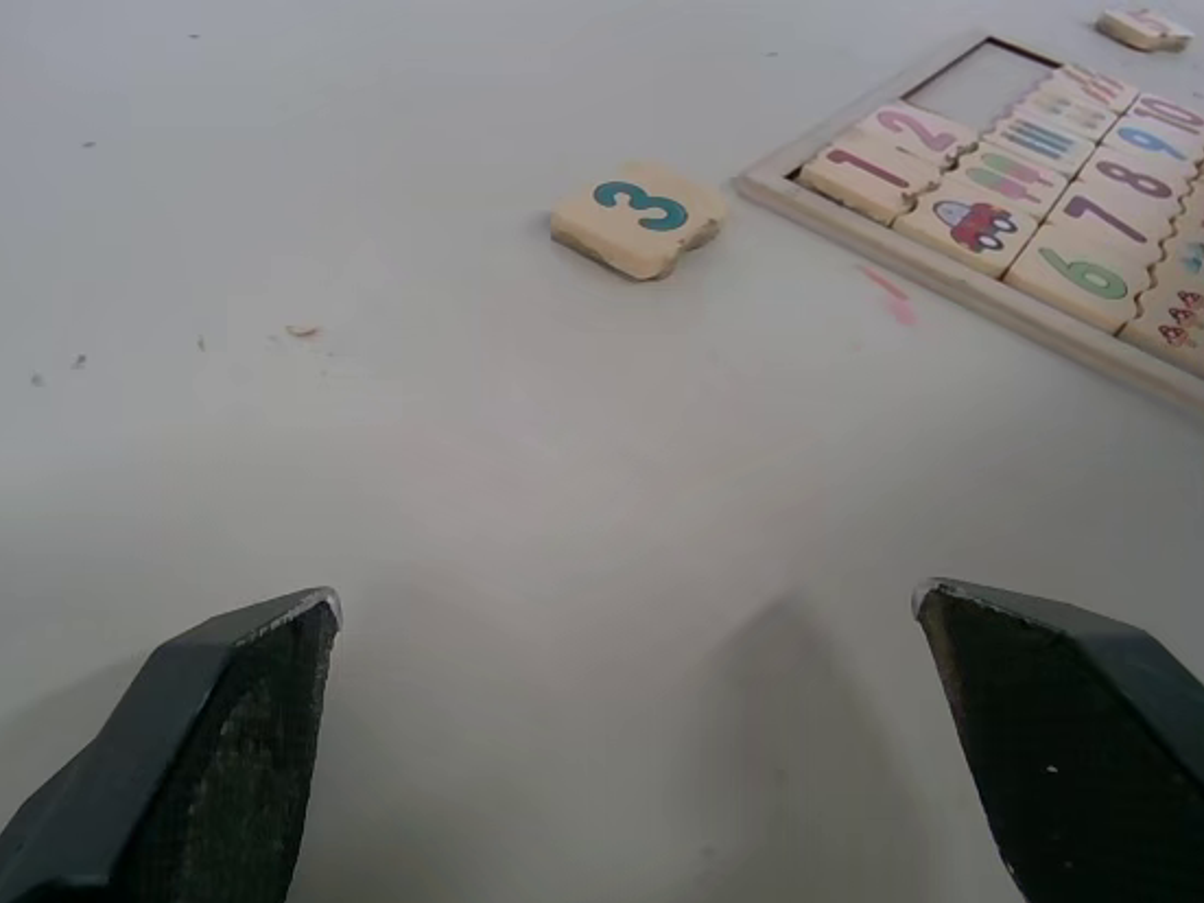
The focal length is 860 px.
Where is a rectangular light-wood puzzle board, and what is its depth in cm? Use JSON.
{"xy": [1058, 197], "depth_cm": 22.4}
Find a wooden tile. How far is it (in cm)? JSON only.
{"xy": [645, 217], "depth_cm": 17.9}
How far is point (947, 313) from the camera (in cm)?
18.0
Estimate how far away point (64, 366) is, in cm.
12.7
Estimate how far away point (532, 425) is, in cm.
13.6
